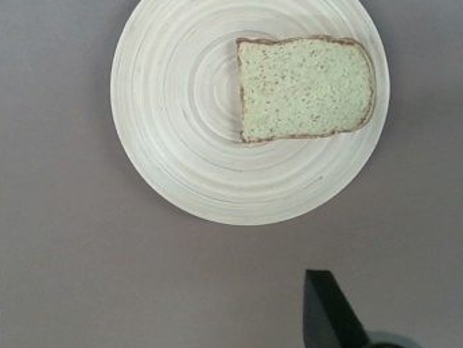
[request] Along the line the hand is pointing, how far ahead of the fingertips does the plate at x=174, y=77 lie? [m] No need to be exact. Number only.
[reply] 0.44
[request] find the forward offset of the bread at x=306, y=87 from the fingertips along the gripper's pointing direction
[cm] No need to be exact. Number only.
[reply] 41
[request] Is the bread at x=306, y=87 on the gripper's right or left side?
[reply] right
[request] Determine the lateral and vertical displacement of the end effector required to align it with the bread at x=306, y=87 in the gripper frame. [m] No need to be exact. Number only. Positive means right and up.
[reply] [0.14, 0.04]
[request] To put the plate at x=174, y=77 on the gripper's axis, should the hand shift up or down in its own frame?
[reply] up
